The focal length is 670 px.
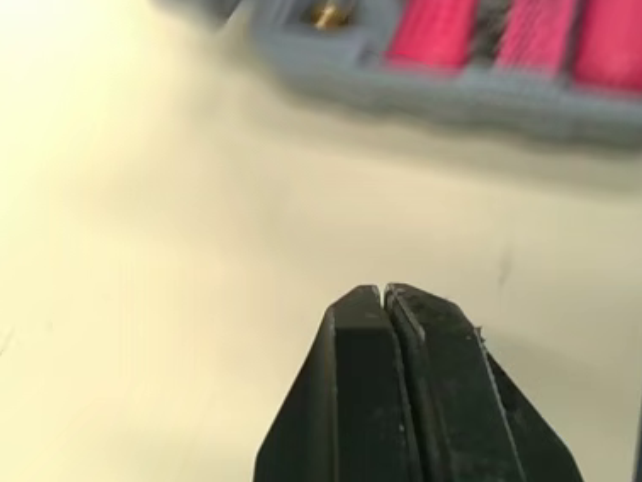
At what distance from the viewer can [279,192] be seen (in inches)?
7.36

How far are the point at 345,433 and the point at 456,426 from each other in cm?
1.0

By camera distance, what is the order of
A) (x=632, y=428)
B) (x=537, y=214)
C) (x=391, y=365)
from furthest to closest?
(x=537, y=214), (x=632, y=428), (x=391, y=365)

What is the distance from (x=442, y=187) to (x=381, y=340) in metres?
0.11

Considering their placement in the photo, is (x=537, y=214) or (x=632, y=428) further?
(x=537, y=214)

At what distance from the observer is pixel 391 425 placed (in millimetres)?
64

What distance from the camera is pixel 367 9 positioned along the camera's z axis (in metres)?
0.20

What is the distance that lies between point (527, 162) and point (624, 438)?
75 mm

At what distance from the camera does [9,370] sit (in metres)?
0.18

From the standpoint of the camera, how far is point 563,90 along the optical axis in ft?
0.56

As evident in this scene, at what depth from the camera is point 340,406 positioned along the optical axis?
0.214 feet

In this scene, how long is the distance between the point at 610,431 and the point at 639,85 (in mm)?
88

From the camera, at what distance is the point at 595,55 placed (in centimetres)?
17.8

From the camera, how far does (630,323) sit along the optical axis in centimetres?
16.2

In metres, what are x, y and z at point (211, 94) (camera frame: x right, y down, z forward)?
(-0.034, -0.045, 0.205)

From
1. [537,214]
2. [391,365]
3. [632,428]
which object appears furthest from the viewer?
[537,214]

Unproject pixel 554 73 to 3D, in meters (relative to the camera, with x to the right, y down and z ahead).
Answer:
(0.063, -0.045, 0.178)

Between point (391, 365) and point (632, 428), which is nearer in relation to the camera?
point (391, 365)

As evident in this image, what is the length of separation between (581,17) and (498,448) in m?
0.16

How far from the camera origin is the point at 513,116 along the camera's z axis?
17.7 centimetres

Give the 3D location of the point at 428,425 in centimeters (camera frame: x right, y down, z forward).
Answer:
(1.0, 1.8, 6.3)

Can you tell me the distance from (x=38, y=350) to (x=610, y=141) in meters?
0.16
